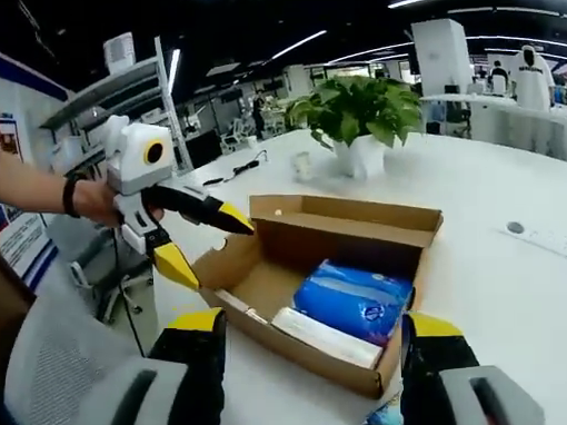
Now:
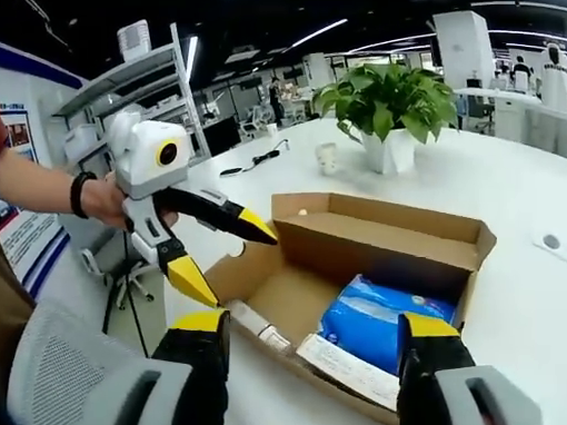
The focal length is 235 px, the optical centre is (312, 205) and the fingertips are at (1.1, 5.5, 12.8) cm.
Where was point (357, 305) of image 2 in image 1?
[325, 283]
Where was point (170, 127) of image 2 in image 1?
[157, 129]
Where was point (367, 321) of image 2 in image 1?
[334, 295]
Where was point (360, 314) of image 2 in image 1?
[328, 289]
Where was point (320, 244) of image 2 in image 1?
[293, 236]
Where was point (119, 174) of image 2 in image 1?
[110, 171]
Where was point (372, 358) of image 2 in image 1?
[338, 325]
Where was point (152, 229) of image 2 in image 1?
[141, 221]
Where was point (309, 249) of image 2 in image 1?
[284, 242]
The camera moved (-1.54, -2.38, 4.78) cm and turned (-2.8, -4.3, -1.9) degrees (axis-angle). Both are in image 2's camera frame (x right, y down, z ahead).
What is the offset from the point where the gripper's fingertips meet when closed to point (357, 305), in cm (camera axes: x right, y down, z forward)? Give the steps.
Same point in image 1: (325, 283)
Lens distortion: too large to triangulate
Depth by eye: about 22.5 cm
Right of the camera: about 4.7 cm
Down from the camera: about 10.3 cm
Offset = (right, down, depth) - fingertips = (4.7, 10.3, 22.5) - (1.1, 5.5, 12.8) = (3.6, 4.8, 9.7) cm
Is that point where the fingertips would close? no
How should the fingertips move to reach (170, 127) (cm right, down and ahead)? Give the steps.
Same point in image 1: (157, 129)
Lens distortion: too large to triangulate
Depth by eye: about 18.4 cm
Right of the camera: about -13.4 cm
Down from the camera: about -7.4 cm
Offset = (right, down, depth) - fingertips = (-13.4, -7.4, 18.4) - (1.1, 5.5, 12.8) = (-14.5, -12.9, 5.6) cm
Is that point where the fingertips would close? no
